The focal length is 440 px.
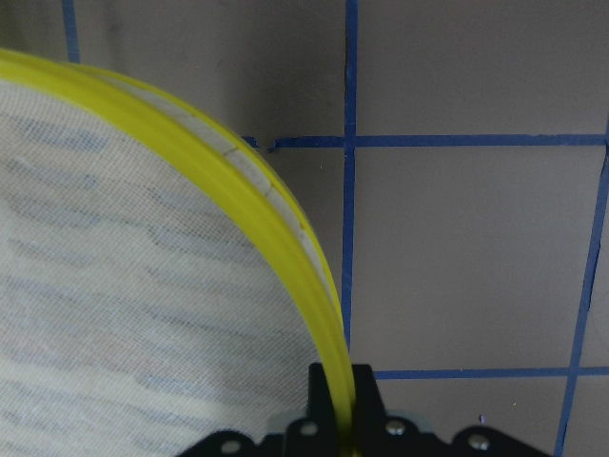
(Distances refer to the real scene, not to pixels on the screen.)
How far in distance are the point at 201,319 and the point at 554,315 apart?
40.8cm

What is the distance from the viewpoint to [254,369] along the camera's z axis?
161 millimetres

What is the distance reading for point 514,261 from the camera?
428mm

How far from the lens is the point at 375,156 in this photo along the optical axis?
1.316ft

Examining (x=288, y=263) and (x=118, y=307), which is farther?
(x=118, y=307)

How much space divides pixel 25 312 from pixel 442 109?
348 millimetres

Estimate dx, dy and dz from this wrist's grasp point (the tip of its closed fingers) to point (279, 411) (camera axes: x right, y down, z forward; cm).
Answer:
(-2.2, 1.0, 0.5)

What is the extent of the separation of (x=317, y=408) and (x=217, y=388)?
54mm

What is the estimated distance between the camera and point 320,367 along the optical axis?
154 millimetres

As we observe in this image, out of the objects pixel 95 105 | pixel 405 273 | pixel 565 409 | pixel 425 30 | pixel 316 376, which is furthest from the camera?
pixel 565 409

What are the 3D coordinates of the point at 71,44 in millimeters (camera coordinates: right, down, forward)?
(-204, -155, 374)

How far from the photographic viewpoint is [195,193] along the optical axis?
0.147 metres

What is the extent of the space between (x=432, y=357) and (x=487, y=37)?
309mm

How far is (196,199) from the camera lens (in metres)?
0.147

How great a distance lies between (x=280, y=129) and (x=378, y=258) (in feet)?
0.503

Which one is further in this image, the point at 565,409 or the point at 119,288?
the point at 565,409

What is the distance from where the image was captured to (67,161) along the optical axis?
0.474 ft

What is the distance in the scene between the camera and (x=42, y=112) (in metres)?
0.138

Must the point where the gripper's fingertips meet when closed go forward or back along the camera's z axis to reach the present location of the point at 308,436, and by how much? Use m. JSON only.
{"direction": "back", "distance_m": 0.050}

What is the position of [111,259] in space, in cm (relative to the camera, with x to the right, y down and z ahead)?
(-6.9, 1.2, 15.4)

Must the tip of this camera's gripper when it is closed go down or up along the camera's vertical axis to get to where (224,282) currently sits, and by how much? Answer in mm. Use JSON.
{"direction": "up", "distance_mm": 40}

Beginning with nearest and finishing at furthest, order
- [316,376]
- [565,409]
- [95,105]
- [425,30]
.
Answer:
[95,105], [316,376], [425,30], [565,409]

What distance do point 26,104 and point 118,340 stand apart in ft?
0.279

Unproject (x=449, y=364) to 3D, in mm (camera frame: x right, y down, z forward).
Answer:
(145, 144, 456)

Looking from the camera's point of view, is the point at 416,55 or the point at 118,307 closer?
the point at 118,307

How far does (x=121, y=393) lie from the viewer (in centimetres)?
16.4

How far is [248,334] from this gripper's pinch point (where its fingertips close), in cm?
3.9
